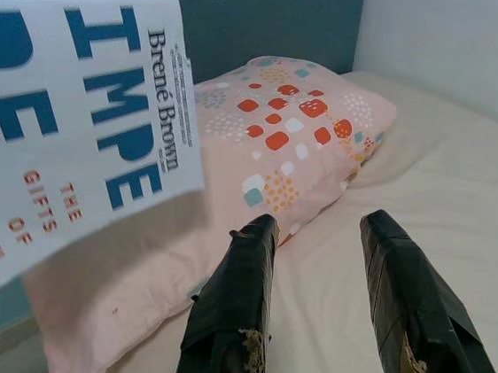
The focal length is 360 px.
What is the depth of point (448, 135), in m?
0.745
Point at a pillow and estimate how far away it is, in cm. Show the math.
Pixel: (289, 129)
Endpoints: (41, 330), (343, 78)
Span in pixels = sqrt((343 - 41)^2 + (330 - 78)^2) = 393 px
Real span: about 54.8 cm
Depth = focal length * real span / span in pixels = 360 * 54.8 / 393 = 50.2 cm
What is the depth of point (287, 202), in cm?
47.5
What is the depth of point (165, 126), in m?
0.266
